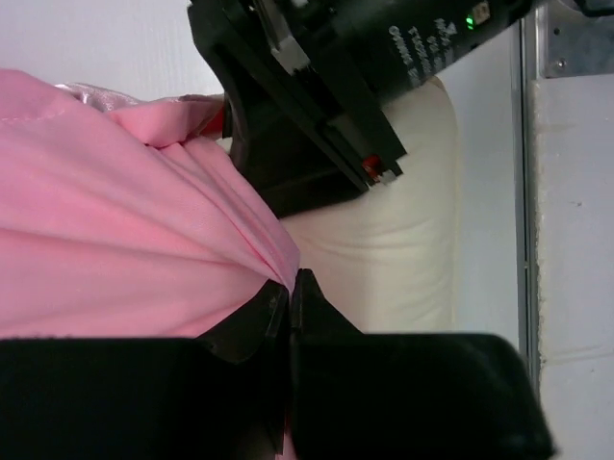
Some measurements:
Input: From the camera, how far is the spot at pixel <565, 89>, in inches?
Output: 13.6 inches
Input: Quick one: the spot at pixel <215, 81> nearer the lens than the spot at pixel <318, 171>?
Output: no
Input: What's the depth to the spot at pixel <551, 252>, in inches?
Output: 14.2 inches
Input: Order the spot at pixel <102, 269> and the spot at pixel <583, 196> by distance to the camera: which is closest?
Output: the spot at pixel <102, 269>
